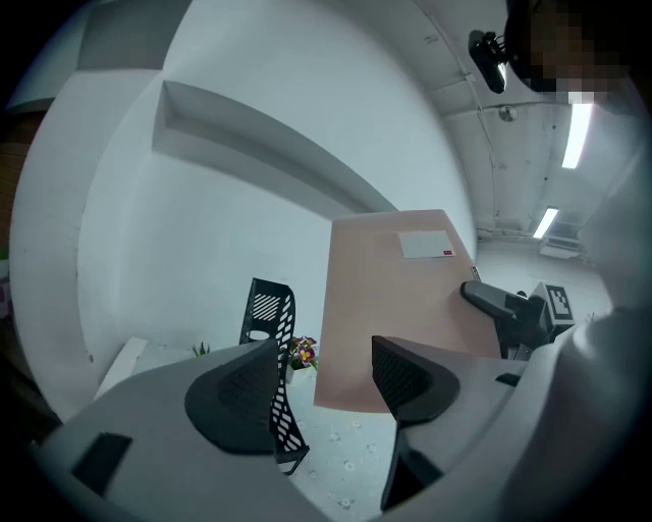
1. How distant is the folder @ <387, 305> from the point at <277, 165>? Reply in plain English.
Approximately 57.8 centimeters.
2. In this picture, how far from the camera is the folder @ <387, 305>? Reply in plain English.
19.5 centimeters.
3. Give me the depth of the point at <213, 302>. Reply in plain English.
The depth is 44.4 centimeters.
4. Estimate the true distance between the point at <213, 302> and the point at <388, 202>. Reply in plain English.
Around 80.6 centimeters, point to point.
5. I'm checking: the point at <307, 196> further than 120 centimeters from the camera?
nope
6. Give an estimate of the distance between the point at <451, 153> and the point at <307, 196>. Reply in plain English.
It comes to 193.5 centimeters.
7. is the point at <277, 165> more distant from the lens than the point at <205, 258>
yep
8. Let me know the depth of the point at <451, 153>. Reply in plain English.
It's 124.2 centimeters away.
